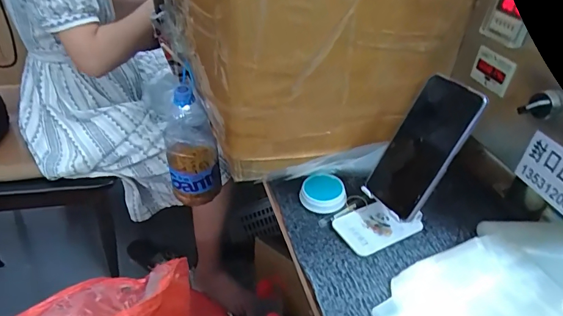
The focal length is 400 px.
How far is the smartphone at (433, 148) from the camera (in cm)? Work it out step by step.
Edges: (462, 84), (387, 208)
Real size across the line of sight ≈ 16.6 cm
Apparent size = √((462 - 387)² + (208 - 84)²) = 145 px
Distance = focal length · real size / apparent size = 400 · 16.6 / 145 = 45.8 cm
